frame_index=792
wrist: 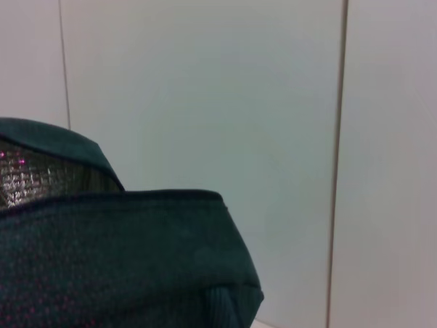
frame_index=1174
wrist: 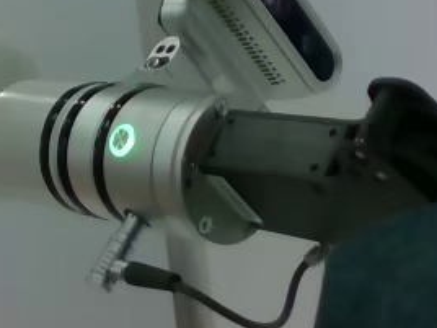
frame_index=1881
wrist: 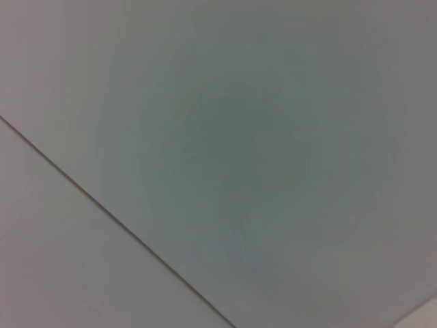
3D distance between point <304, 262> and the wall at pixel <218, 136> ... 0.153 m.
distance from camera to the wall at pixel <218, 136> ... 0.410 m.
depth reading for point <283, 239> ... 0.420 m.
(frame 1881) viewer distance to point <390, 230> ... 0.390 m.
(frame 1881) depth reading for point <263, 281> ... 0.437 m.
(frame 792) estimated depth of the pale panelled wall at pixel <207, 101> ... 0.430 m.
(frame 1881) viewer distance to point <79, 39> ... 0.417 m.
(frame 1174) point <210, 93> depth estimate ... 0.374 m.
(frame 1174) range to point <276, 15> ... 0.417 m.
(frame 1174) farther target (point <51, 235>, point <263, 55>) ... Point <51, 235>.
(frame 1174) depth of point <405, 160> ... 0.290 m.
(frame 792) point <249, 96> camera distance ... 0.403 m.
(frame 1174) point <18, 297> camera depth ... 1.407 m.
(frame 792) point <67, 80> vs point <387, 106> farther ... Point <67, 80>.
